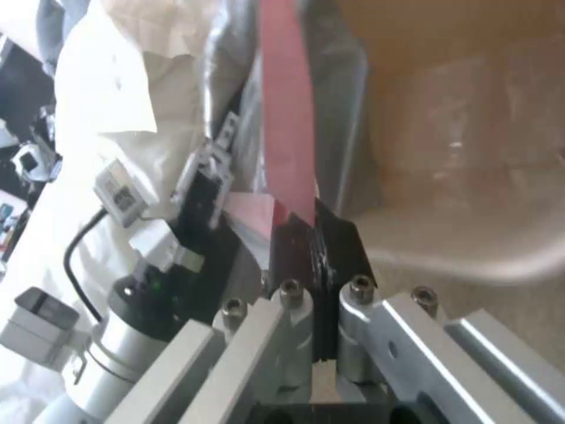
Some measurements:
camera range to the spot at (x=125, y=52)	406 millimeters
measured depth of the spot at (x=122, y=18)	420 millimeters
the spot at (x=66, y=107) distance to camera	488 millimeters
nearer of the spot at (x=153, y=195) and the spot at (x=93, y=20)	the spot at (x=93, y=20)
camera-to-spot at (x=110, y=21) distance	397 millimeters
Distance (the spot at (x=153, y=195), the spot at (x=66, y=107))	181 millimeters
